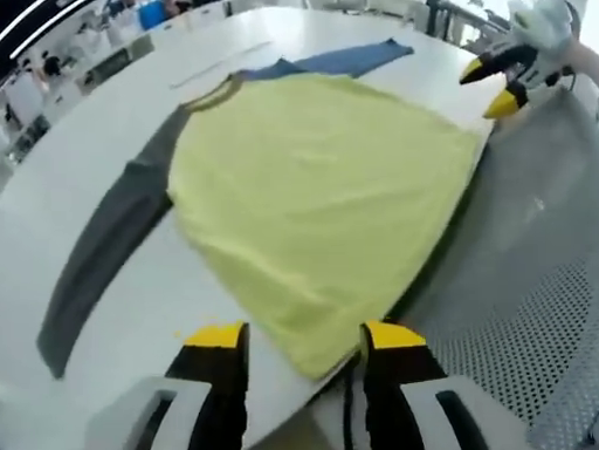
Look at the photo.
the surface at 473,299 to the yellow shirt seen at 316,196 straight line = 7.5 in
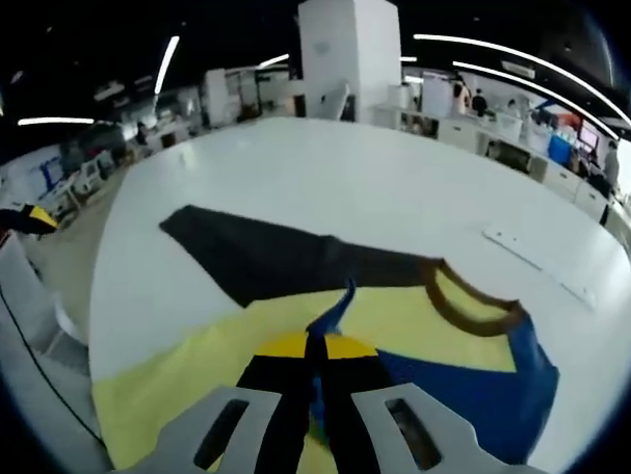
the grey sleeve seen at 258,253 to the surface at 248,212 straight line = 4.6 in
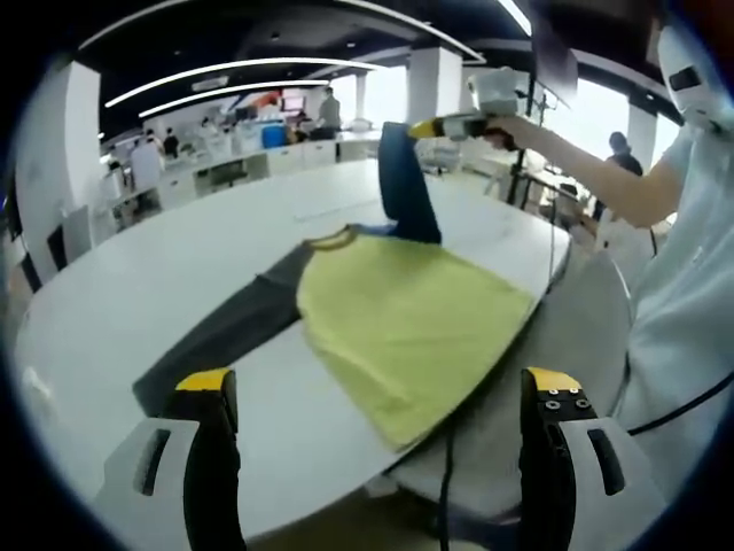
the surface at 301,168 to the long-sleeved shirt seen at 407,323 straight line = 97.9 in
